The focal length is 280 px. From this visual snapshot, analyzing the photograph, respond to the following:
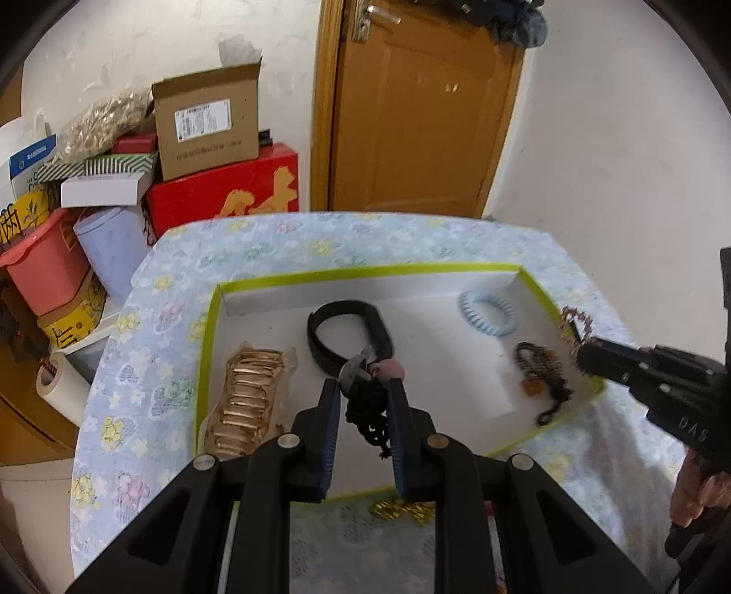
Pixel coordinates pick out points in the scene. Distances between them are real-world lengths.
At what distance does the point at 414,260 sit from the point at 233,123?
0.551 metres

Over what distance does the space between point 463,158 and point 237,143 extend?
3.024ft

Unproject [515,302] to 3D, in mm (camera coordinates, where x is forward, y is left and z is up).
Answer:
(255, -156, 11)

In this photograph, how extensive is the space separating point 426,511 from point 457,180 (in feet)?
4.118

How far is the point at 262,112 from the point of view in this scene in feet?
2.004

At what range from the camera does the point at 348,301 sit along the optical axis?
0.209m

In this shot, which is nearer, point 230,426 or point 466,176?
point 230,426

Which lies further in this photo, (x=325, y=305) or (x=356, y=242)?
(x=356, y=242)

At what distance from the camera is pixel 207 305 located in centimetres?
21.6

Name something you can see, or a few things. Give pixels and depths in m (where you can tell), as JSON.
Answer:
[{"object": "red box", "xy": [224, 197], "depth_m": 0.587}, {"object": "green-rimmed white tray", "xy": [366, 273], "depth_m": 0.218}, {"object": "cardboard box", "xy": [206, 124], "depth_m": 0.448}, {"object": "black band", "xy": [350, 336]}, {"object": "wooden door", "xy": [425, 114], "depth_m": 0.794}, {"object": "light blue spiral hair tie", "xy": [487, 313]}]

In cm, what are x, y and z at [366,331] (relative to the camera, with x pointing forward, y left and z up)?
(21.2, -0.4, -1.3)

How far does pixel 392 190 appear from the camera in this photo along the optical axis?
985 mm

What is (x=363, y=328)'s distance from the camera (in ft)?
0.698

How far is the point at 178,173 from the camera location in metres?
0.491

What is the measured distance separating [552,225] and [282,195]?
1.164m

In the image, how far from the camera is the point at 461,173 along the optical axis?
1074mm

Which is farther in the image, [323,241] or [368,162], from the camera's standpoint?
[368,162]

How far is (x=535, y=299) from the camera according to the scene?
0.234 m
